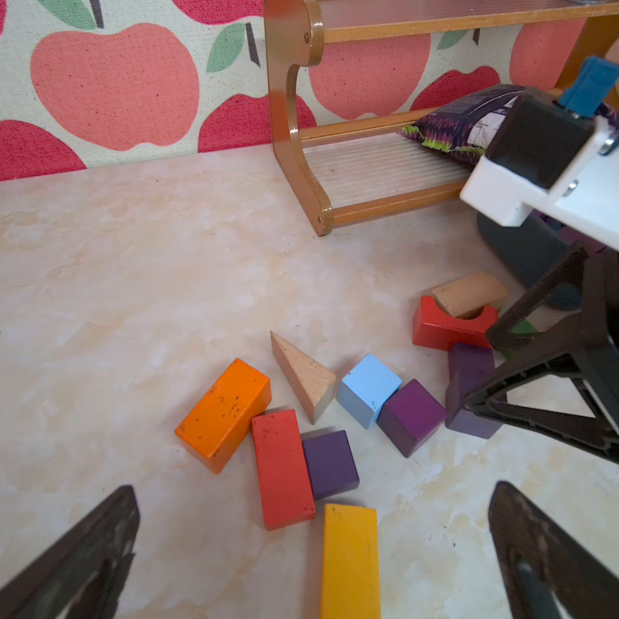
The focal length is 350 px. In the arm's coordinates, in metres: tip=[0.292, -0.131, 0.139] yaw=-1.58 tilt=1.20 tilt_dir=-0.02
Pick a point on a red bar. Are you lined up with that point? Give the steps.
Red bar: pixel (281, 469)
Going straight down, the gripper lands at: (306, 565)
Error right in the image ~ -0.014 m
Error up in the image ~ 0.042 m
Image right, in the arm's axes = (cos(yaw), sin(yaw)) = (cos(-1.58), sin(-1.58)) = (-0.009, -1.000)
Image up, in the arm's axes = (-sin(yaw), cos(yaw)) = (1.000, -0.009)
Move = error right * image right + error up * image up = -0.014 * (-0.009, -1.000) + 0.042 * (1.000, -0.009) = (0.042, 0.014) m
Target = tip + move = (0.292, -0.131) + (0.042, 0.014) = (0.334, -0.117) m
Distance to move = sqrt(0.042**2 + 0.014**2) = 0.044 m
Lined up (within 0.02 m)? 0.044 >= 0.02, so no
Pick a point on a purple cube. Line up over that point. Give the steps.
Purple cube: pixel (329, 464)
Going straight down, the gripper lands at: (306, 565)
Error right in the image ~ 0.014 m
Error up in the image ~ 0.045 m
Image right, in the arm's axes = (cos(yaw), sin(yaw)) = (cos(-1.58), sin(-1.58)) = (-0.009, -1.000)
Image up, in the arm's axes = (-sin(yaw), cos(yaw)) = (1.000, -0.009)
Move = error right * image right + error up * image up = 0.014 * (-0.009, -1.000) + 0.045 * (1.000, -0.009) = (0.045, -0.014) m
Target = tip + move = (0.292, -0.131) + (0.045, -0.014) = (0.337, -0.145) m
Distance to move = sqrt(0.045**2 + (-0.014)**2) = 0.047 m
Lined up before the move (within 0.02 m)? 0.047 >= 0.02, so no
